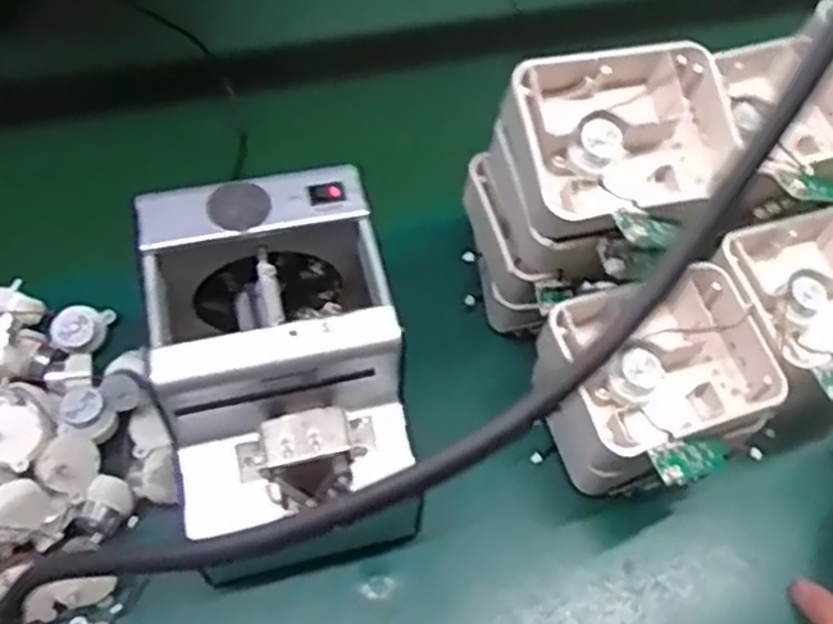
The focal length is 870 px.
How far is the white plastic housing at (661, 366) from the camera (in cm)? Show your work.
Edge pixels: (548, 430), (760, 330)
Actual span ≈ 14.9 cm
Apparent span = √((760 - 548)² + (430 - 330)²) = 234 px
Distance = focal length · actual span / apparent span = 870 · 14.9 / 234 = 55.4 cm
